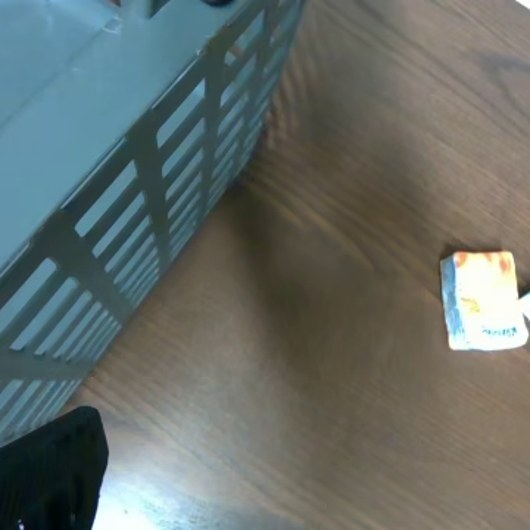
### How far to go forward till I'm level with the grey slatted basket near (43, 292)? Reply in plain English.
The grey slatted basket lies ahead of the gripper tips, along the gripper axis, by 2.1 inches.

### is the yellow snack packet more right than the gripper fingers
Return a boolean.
True

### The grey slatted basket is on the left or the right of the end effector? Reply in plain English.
With the gripper as reference, the grey slatted basket sits to the left.

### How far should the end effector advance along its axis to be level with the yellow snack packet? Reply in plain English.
Depth-wise, along the approach, the yellow snack packet lies in front of the fingers by 10.2 inches.

